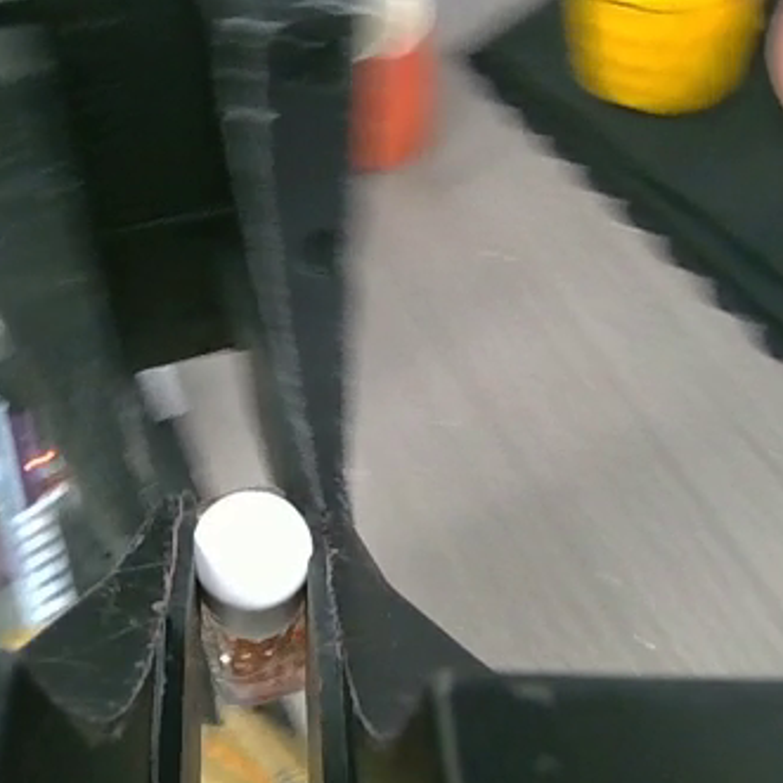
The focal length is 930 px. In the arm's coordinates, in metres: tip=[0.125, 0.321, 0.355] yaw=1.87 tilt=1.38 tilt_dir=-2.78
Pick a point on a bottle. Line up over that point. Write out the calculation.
Bottle: at (254, 540)
Going straight down, the gripper lands at: (494, 780)
Offset right in the picture ≈ 0.007 m, ignoring height (the point only appears left of the landing spot because of the viewpoint)
Offset up in the picture ≈ -0.014 m, ignoring height (the point only appears above the landing spot because of the viewpoint)
Picture right, in the arm's axes = (cos(yaw), sin(yaw)) = (cos(1.87), sin(1.87)) = (-0.295, 0.956)
Picture up, in the arm's axes = (-sin(yaw), cos(yaw)) = (-0.956, -0.295)
Move = offset right × picture right + offset up × picture up = 0.007 × (-0.295, 0.956) + (-0.014) × (-0.956, -0.295) = (0.011, 0.011) m
Goal = tip + move = (0.125, 0.321) + (0.011, 0.011) = (0.136, 0.332) m
Length of the move = √(0.011² + 0.011²) = 0.016 m
Lined up to begin with (within 0.02 m)? 0.016 < 0.02, so yes
